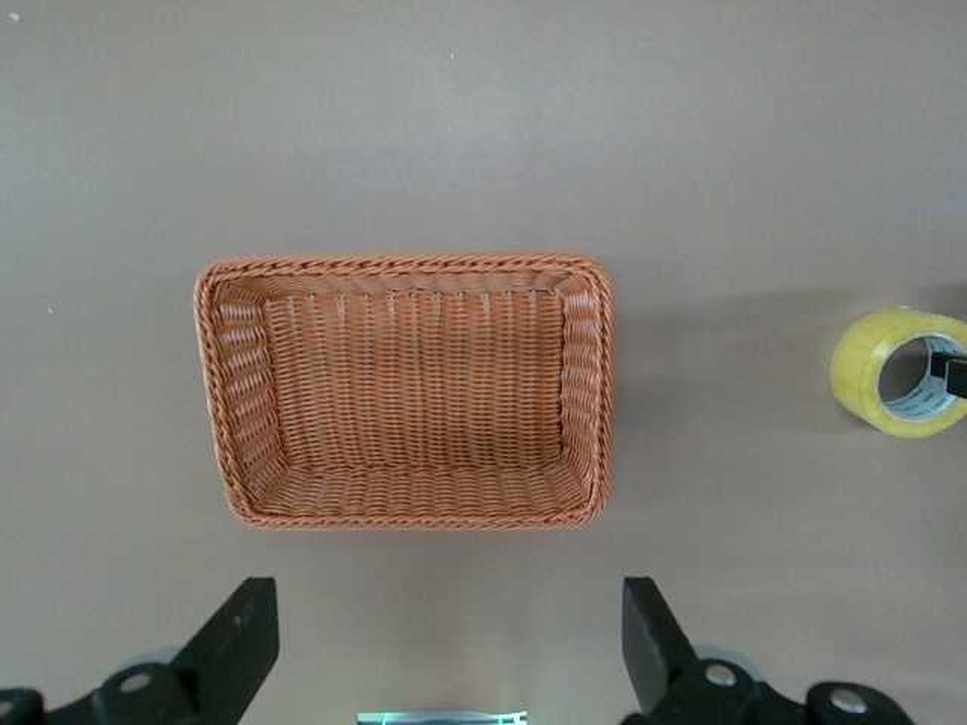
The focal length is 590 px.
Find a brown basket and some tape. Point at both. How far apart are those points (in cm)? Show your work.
Brown basket: at (390, 391), depth ≈ 55.4 cm
Tape: at (928, 408), depth ≈ 52.5 cm
Gap across the image ≈ 49.0 cm
Depth gap = 55.4 - 52.5 = 2.9 cm
Total distance = √(gap across the image² + depth gap²) = √(49.0² + 2.9²) = 49.1 cm
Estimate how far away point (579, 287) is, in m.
0.493
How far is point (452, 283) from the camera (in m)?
0.508
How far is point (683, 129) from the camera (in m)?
0.493
